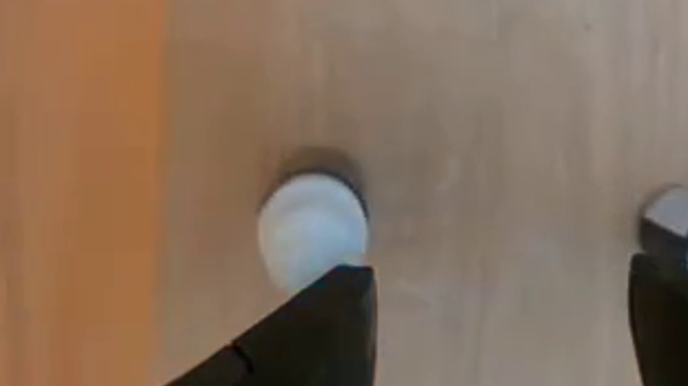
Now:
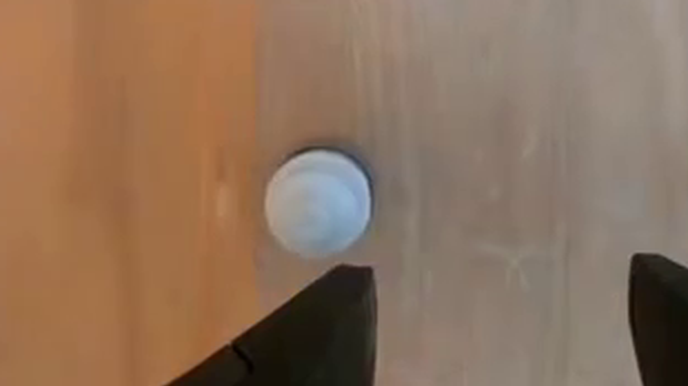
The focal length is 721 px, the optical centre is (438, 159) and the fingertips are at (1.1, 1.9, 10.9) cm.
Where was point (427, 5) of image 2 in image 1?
[350, 27]
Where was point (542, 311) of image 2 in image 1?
[454, 351]
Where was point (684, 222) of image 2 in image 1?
[602, 268]
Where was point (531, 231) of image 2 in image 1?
[447, 270]
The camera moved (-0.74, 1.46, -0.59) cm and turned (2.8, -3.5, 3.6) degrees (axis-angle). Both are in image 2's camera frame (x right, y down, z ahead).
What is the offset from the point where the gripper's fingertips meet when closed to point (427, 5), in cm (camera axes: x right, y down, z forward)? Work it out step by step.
Match in image 1: (350, 27)
Lens distortion: small
With the camera's turn undone = (350, 27) rotated by (-2.8, 3.5, -3.6) degrees = (388, 68)
Parallax in y = 68 - 5 = 63 px
Pixels from centre = 68 - 159 = -91 px
Depth = (focal length × move down - pixels from centre × move ahead) / parallax = (721 × 1.46 - (-91) × (-0.59)) / 63 = (1052.66 - 53.69) / 63 = 998.97 / 63 = 15.9 cm
Right of the camera = (x - centre x) × depth / focal length = (427 - 438) × 15.9 / 721 = -0.2 cm
Down from the camera = (y - centre y) × depth / focal length = (5 - 159) × 15.9 / 721 = -3.4 cm
Offset = (right, down, depth) - fingertips = (-0.2, -3.4, 15.9) - (1.1, 1.9, 10.9) = (-1.3, -5.3, 5.0) cm
Between the fingers? no
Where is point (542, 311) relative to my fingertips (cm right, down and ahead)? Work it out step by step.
Match in image 1: (454, 351)
Lens distortion: small
With the camera's turn undone = (454, 351) rotated by (-2.8, 3.5, -3.6) degrees = (512, 387)
Parallax in y = 387 - 311 = 76 px
Pixels from centre = 387 - 159 = 228 px
Depth = (focal length × move down - pixels from centre × move ahead) / parallax = (721 × 1.46 - 228 × (-0.59)) / 76 = (1052.66 - (-134.52)) / 76 = 1187.18 / 76 = 15.6 cm
Right of the camera = (x - centre x) × depth / focal length = (542 - 438) × 15.6 / 721 = 2.3 cm
Down from the camera = (y - centre y) × depth / focal length = (311 - 159) × 15.6 / 721 = 3.3 cm
Offset = (right, down, depth) - fingertips = (2.3, 3.3, 15.6) - (1.1, 1.9, 10.9) = (1.2, 1.4, 4.7) cm
Between the fingers? no
